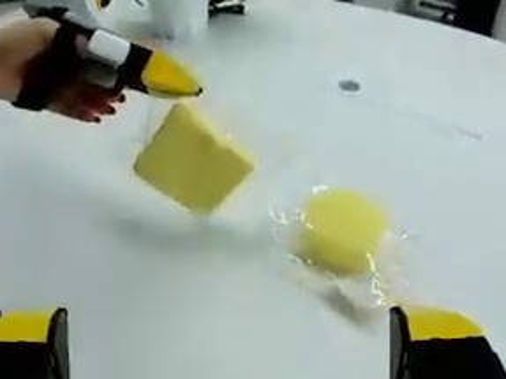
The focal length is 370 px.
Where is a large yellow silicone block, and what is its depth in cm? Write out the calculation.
Location: (187, 163)
Endpoints: (155, 133), (228, 194)
Size in the image = √((228 - 155)² + (194 - 133)²) = 95 px
Actual size ≈ 8.3 cm
Distance from the camera = focal length × actual size / size in the image = 370 × 8.3 / 95 = 32.3 cm
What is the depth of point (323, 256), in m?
0.327
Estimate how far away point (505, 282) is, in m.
0.281
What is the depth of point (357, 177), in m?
0.434
